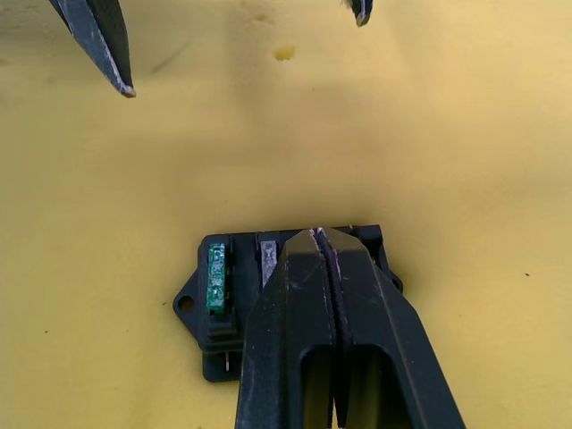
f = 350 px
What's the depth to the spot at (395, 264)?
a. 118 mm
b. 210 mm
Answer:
a
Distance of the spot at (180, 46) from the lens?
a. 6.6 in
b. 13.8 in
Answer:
a
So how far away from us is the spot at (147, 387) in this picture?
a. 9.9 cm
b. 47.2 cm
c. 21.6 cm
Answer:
a
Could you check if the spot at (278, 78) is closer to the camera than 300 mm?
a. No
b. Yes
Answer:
b
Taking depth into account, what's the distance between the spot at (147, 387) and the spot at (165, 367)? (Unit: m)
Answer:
0.007 m.
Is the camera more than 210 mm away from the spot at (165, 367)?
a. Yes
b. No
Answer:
b
